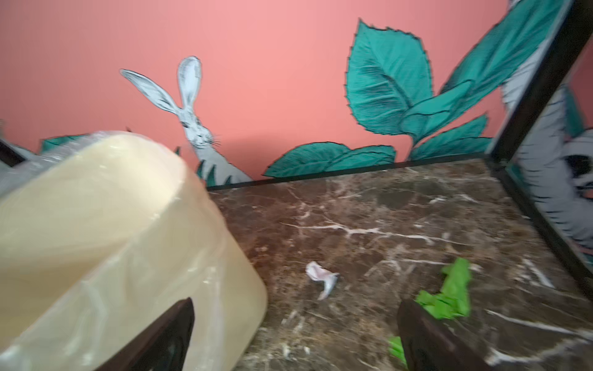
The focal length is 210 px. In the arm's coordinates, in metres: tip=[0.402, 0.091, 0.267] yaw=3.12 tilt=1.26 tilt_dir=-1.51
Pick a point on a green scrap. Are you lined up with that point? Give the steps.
Green scrap: pixel (449, 295)
Going straight down, the gripper lands: below the picture
Gap right in the picture: about 0.161 m
Gap up in the picture: about 0.074 m
Picture right, in the arm's axes = (cos(yaw), sin(yaw)) = (cos(3.12), sin(3.12)) = (-1.000, 0.022)
Picture up, in the arm's axes = (-sin(yaw), cos(yaw)) = (-0.022, -1.000)
Move = gap right * picture right + gap up * picture up = 0.161 * (-1.000, 0.022) + 0.074 * (-0.022, -1.000) = (-0.163, -0.070) m
Target = tip + move = (0.402, 0.091) + (-0.163, -0.070) = (0.239, 0.021) m
Length of the move = sqrt((-0.163)^2 + (-0.070)^2) = 0.177 m
Lined up (within 0.02 m)? 0.177 >= 0.02, so no
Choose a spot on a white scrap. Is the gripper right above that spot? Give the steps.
White scrap: pixel (320, 276)
Going straight down, the gripper lands: below the picture
Gap right in the picture: about -0.010 m
Gap up in the picture: about 0.122 m
Picture right, in the arm's axes = (cos(yaw), sin(yaw)) = (cos(3.12), sin(3.12)) = (-1.000, 0.022)
Picture up, in the arm's axes = (-sin(yaw), cos(yaw)) = (-0.022, -1.000)
Move = gap right * picture right + gap up * picture up = -0.010 * (-1.000, 0.022) + 0.122 * (-0.022, -1.000) = (0.007, -0.122) m
Target = tip + move = (0.402, 0.091) + (0.007, -0.122) = (0.409, -0.031) m
Length of the move = sqrt(0.007^2 + (-0.122)^2) = 0.122 m
Lined up (within 0.02 m)? 0.122 >= 0.02, so no
